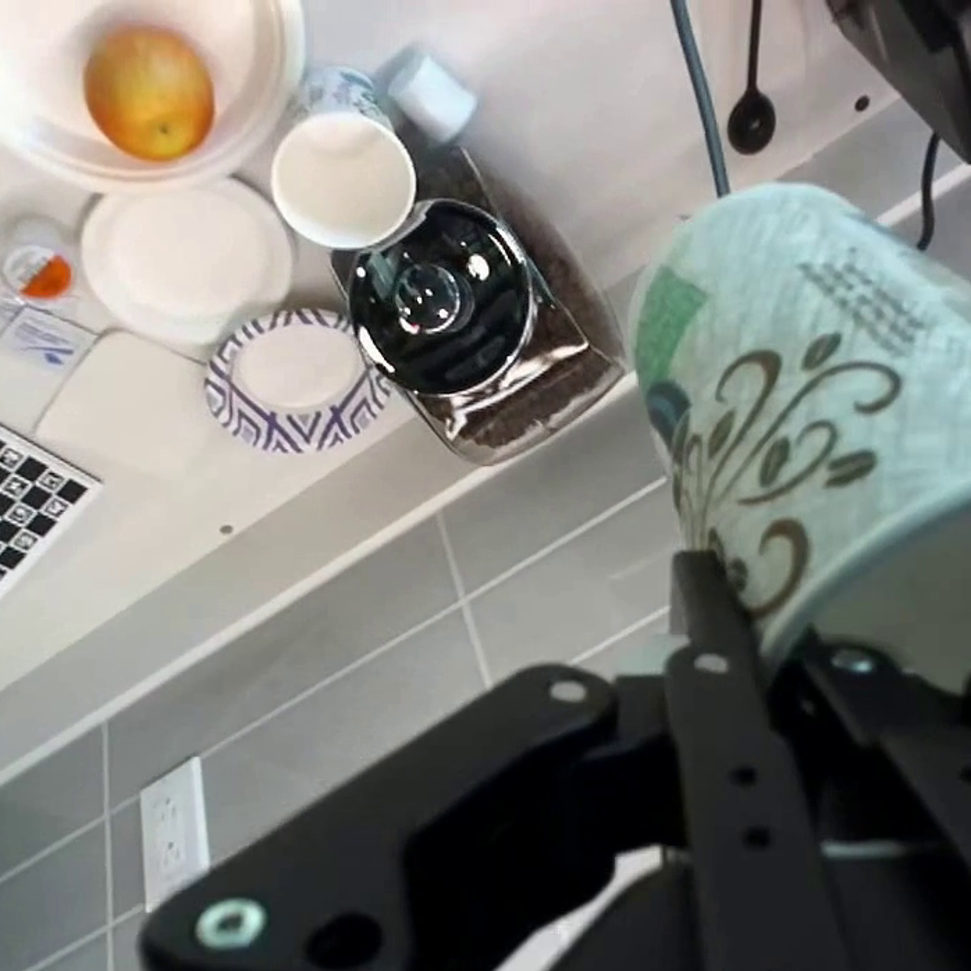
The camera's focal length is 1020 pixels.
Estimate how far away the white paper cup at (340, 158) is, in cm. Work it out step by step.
Physical span ≈ 8.3 cm
Edge pixels: (285, 139), (415, 185)
Apparent span = sqrt((415 - 285)^2 + (185 - 139)^2) = 138 px
Depth = focal length * physical span / apparent span = 1020 * 8.3 / 138 = 61.3 cm
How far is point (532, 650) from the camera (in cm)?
79.7
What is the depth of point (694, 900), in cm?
8.2
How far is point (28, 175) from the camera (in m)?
0.700
